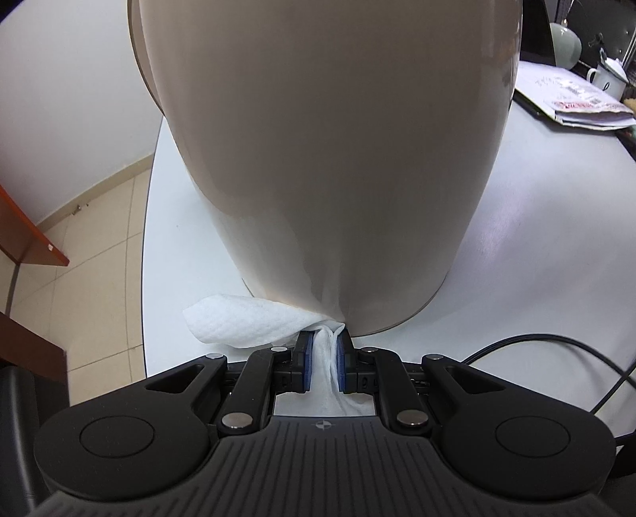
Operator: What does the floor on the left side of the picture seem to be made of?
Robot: The floor seems to be made of beige ceramic tiles.
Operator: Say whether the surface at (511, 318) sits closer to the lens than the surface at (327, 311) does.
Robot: No.
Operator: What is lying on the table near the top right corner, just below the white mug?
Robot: It is a stack of papers.
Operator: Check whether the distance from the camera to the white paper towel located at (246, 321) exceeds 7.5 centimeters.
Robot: Yes.
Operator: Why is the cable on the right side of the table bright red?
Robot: The cable on the right side of the table is actually black, not bright red.
